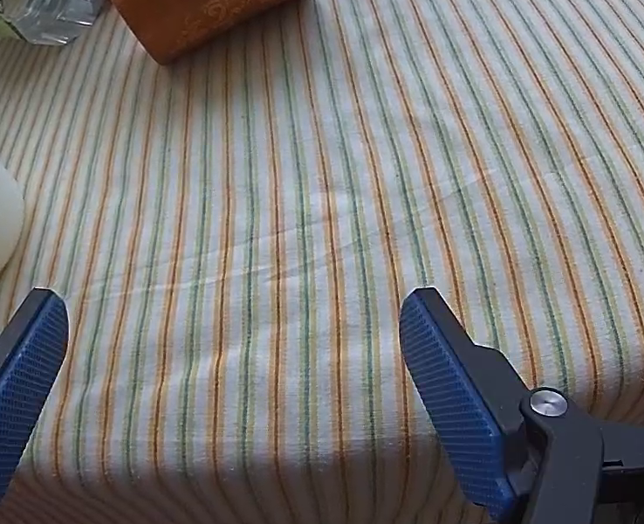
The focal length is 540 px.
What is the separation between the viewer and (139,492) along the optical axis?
0.511 feet

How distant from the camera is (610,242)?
0.503 feet

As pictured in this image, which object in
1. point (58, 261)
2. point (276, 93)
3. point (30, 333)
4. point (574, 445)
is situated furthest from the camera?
point (276, 93)

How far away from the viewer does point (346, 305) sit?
163 millimetres

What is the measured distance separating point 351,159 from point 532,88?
7.6 cm

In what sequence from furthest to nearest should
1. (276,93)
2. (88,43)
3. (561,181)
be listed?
(88,43) → (276,93) → (561,181)

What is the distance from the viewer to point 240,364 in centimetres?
16.0

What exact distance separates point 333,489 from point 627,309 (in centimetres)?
10.1

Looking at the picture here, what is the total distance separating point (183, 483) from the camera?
5.98 inches

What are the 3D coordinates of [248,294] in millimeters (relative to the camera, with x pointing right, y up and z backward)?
(-23, -11, -171)

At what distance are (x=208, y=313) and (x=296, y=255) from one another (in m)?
0.034

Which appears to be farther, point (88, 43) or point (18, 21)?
point (88, 43)

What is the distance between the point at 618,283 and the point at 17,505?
8.99 inches

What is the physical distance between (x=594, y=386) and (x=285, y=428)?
3.47 inches

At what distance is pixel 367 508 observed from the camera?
0.165 meters

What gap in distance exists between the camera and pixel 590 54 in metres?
0.189

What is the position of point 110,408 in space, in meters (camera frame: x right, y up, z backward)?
(-0.065, -0.049, -0.159)

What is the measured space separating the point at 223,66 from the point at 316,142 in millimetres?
71

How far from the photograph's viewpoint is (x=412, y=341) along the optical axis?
11.3 centimetres

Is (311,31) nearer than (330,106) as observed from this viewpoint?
No

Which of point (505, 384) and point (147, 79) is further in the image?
point (147, 79)

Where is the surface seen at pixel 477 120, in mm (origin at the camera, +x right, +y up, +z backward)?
(58, 49, -187)

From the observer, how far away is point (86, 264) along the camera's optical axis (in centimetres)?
19.1
